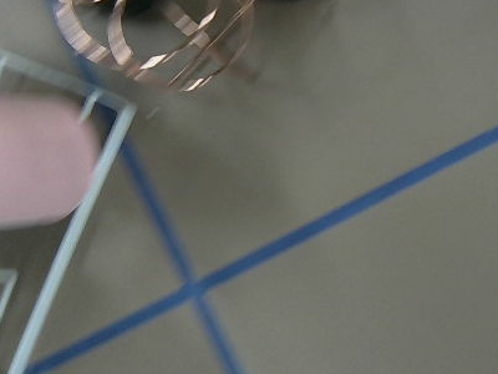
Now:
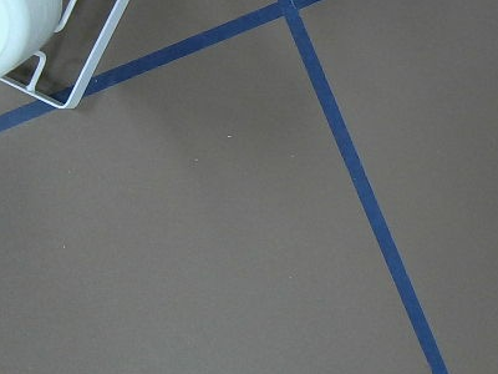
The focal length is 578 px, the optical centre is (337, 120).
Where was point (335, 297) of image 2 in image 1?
out of view
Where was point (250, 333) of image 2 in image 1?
out of view
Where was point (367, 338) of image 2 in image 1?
out of view
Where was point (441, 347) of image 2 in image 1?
out of view
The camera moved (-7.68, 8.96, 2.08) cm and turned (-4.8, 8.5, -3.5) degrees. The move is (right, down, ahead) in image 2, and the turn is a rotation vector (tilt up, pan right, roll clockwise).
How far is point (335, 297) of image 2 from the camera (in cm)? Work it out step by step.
Same point in image 1: out of view, so can't triangulate
Estimated depth ≈ 38.5 cm
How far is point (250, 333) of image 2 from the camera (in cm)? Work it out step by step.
Same point in image 1: out of view, so can't triangulate
Estimated depth ≈ 38.4 cm
